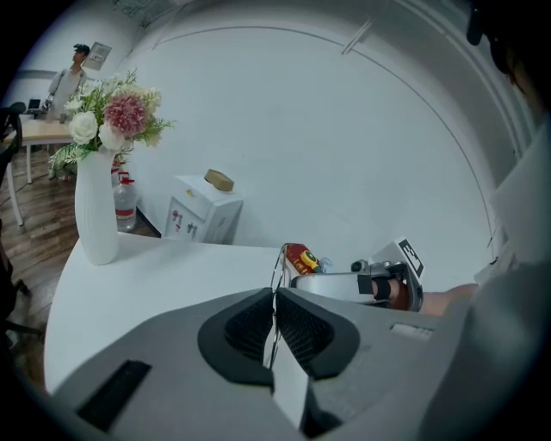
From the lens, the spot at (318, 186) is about 0.71 meters away.
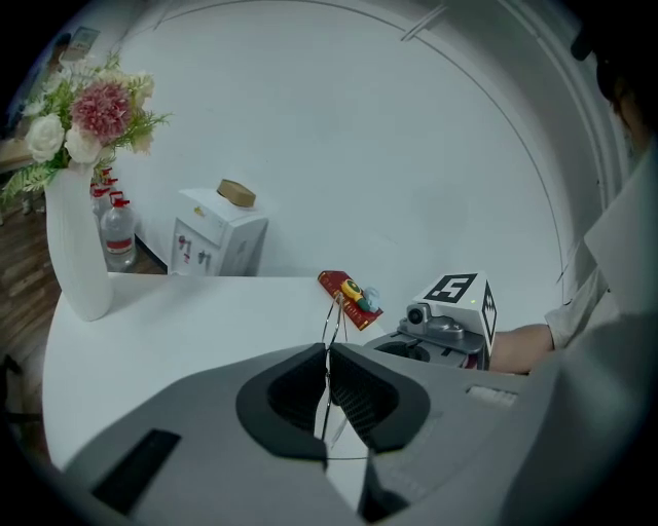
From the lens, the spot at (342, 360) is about 0.09 meters away.
